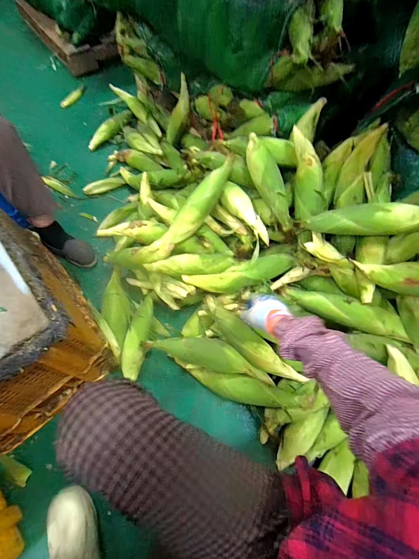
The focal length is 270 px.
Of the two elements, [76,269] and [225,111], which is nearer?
[225,111]

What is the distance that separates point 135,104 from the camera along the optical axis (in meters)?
1.442

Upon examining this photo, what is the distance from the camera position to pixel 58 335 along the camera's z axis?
562 mm

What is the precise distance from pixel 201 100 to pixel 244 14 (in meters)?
0.348

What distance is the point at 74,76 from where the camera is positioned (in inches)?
68.83

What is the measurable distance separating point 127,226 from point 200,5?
2.160ft

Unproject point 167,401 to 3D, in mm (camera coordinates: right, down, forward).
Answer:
(-120, 348, 760)

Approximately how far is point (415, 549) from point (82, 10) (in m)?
2.329

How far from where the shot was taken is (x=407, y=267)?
0.613 meters

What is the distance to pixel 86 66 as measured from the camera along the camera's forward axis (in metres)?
1.693

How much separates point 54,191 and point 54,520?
46.20 inches

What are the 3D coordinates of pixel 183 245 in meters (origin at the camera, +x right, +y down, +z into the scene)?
(-0.077, -0.100, 0.793)

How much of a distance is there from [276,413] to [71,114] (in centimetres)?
192.5

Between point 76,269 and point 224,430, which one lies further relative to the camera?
point 76,269

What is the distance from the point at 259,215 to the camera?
784 mm

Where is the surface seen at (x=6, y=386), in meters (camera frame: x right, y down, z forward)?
(-0.440, 0.232, 0.577)

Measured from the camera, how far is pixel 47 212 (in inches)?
35.13

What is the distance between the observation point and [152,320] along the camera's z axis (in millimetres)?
868

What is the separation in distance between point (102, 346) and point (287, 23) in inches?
38.52

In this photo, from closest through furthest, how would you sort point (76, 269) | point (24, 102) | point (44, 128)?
point (76, 269)
point (44, 128)
point (24, 102)

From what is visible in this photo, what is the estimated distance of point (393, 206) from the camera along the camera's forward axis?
611mm

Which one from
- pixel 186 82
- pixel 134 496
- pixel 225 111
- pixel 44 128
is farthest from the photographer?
pixel 44 128

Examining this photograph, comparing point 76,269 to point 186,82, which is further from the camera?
point 186,82
